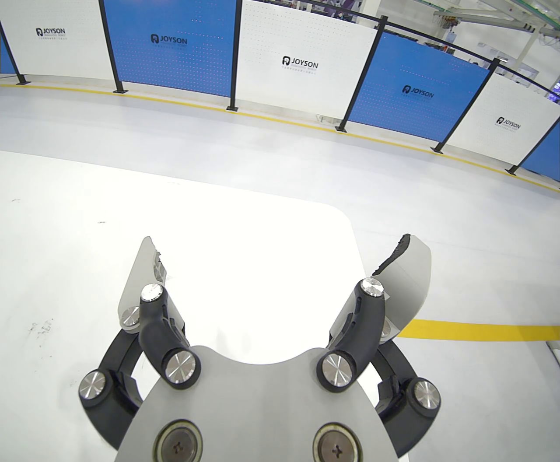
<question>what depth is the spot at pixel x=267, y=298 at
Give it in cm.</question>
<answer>28.7 cm</answer>
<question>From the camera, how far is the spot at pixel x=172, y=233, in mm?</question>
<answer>342 mm</answer>
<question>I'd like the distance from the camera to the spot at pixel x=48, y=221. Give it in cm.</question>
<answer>32.5 cm</answer>
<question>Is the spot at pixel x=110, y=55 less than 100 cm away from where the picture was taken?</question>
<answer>No</answer>
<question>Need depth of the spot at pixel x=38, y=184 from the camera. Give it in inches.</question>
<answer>14.8 in</answer>
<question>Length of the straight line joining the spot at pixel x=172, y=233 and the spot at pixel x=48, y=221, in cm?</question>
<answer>19.8 cm</answer>
